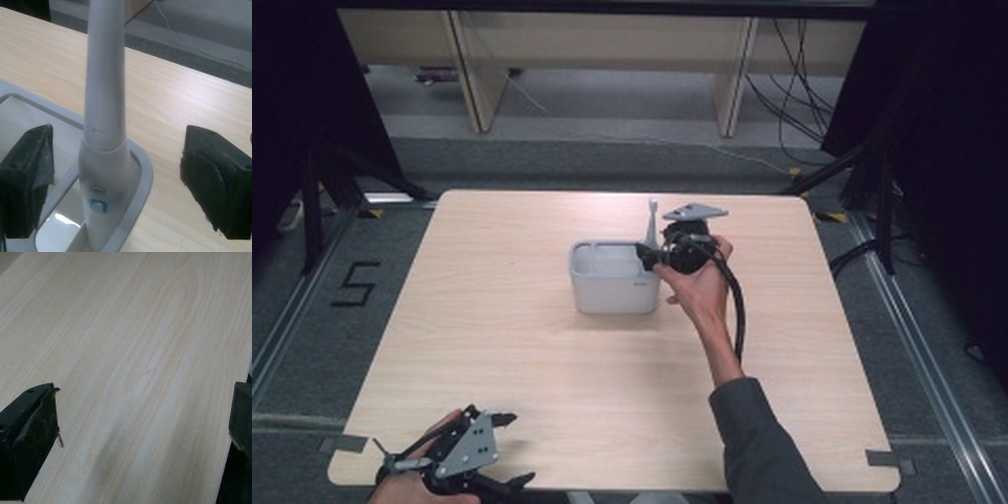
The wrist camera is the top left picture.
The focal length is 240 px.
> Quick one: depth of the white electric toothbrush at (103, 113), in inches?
3.0
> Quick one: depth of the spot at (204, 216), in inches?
9.0
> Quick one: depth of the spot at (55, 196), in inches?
4.3
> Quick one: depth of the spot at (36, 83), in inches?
13.0
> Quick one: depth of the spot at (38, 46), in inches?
15.2
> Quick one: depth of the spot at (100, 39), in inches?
2.6
